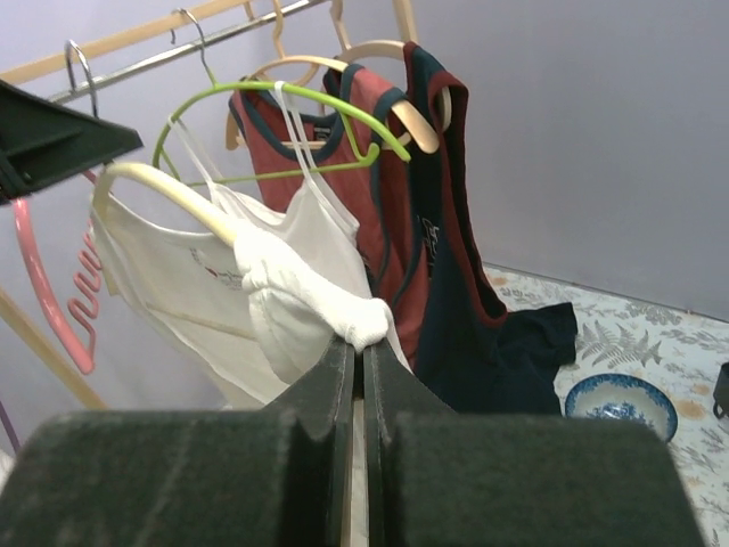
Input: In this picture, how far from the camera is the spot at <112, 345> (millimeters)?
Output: 744 millimeters
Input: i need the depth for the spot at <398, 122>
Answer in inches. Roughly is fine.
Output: 18 inches
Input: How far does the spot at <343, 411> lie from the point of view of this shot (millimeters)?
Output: 79 millimeters
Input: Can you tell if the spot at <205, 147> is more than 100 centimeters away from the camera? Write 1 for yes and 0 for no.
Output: 0
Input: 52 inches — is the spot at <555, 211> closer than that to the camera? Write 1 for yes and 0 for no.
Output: 1
